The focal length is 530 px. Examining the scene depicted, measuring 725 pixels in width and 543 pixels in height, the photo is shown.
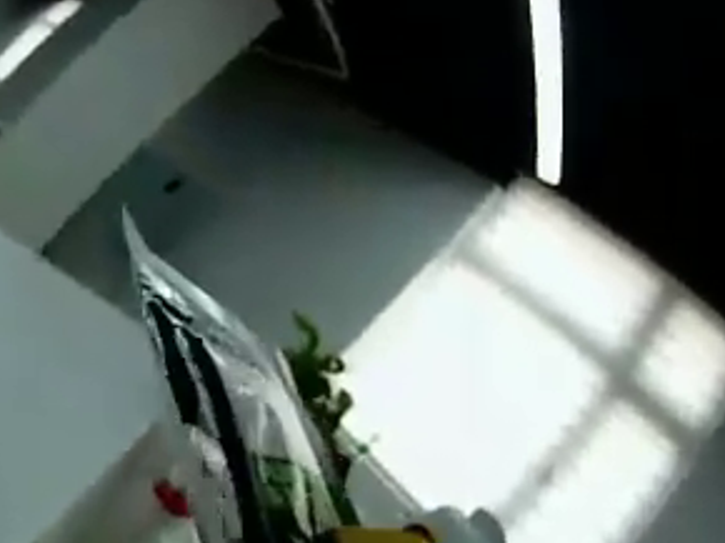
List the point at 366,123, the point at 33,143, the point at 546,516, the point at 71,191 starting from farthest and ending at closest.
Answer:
the point at 366,123 > the point at 71,191 > the point at 33,143 > the point at 546,516

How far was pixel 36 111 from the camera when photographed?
7.785 feet

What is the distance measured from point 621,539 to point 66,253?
3.969m

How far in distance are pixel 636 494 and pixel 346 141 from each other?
2720mm

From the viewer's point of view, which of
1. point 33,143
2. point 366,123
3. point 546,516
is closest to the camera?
point 546,516

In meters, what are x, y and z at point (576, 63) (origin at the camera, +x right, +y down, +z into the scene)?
(1.109, -1.044, 2.375)

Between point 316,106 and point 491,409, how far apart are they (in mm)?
2374

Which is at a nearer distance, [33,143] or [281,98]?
[33,143]

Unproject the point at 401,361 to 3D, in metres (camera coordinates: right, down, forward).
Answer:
(0.210, 0.468, 2.775)

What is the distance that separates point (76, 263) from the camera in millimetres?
3391

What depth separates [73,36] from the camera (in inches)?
99.42

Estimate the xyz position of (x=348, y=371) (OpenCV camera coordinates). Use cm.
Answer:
(-6.9, 53.1, 280.2)

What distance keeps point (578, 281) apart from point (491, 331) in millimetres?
590

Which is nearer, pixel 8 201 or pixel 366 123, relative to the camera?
pixel 8 201

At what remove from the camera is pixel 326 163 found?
3.411 meters

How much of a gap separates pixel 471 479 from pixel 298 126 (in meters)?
2.536

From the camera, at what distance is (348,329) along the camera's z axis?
2857 millimetres

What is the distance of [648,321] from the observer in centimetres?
259.2

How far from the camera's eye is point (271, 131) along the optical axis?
11.944 feet

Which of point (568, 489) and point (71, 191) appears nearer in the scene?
point (568, 489)

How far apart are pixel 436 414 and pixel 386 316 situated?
0.608 metres

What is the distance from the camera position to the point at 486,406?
8.457 feet

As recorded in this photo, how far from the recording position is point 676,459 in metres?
2.226
